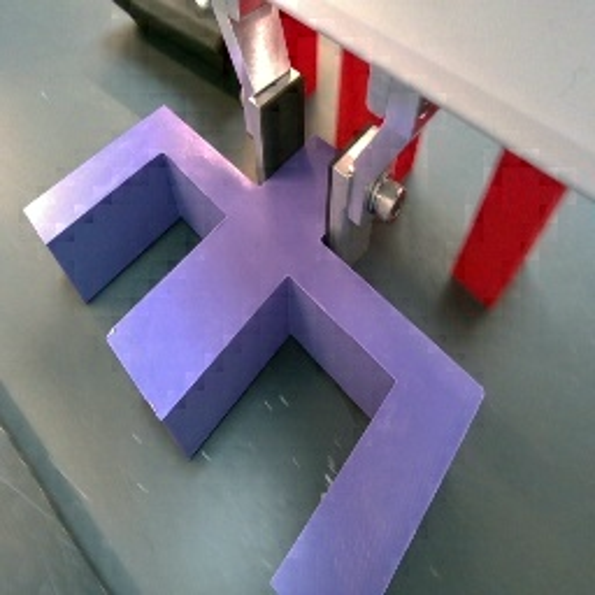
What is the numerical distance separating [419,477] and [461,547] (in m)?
0.034

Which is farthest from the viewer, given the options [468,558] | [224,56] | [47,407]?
[224,56]

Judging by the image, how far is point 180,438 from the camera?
0.118 metres

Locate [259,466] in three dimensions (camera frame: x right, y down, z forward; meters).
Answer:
(-0.011, 0.044, 0.125)

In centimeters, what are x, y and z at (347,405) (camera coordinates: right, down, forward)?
(2.1, 3.0, 13.4)

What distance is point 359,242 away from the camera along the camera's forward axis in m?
0.148

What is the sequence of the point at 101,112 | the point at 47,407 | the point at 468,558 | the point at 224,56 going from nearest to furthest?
the point at 468,558
the point at 47,407
the point at 224,56
the point at 101,112

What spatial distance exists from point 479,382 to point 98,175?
0.545 feet

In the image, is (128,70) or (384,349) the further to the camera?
(128,70)

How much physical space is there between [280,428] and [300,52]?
0.151m

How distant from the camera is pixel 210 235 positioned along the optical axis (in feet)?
0.444

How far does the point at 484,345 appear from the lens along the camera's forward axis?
14.4cm

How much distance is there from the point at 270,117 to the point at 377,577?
0.115m

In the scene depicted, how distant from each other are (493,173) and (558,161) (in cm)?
7.1

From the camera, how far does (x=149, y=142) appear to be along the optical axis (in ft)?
0.526

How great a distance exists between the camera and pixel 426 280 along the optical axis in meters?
0.158

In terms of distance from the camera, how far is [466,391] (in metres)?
0.107

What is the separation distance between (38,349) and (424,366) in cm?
14.8

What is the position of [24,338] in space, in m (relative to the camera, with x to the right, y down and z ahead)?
(-0.111, 0.013, 0.149)

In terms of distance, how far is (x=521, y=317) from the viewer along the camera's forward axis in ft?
0.489

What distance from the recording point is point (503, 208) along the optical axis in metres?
0.127

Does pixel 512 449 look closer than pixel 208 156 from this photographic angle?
Yes

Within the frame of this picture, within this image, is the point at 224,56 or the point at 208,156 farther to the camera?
the point at 224,56
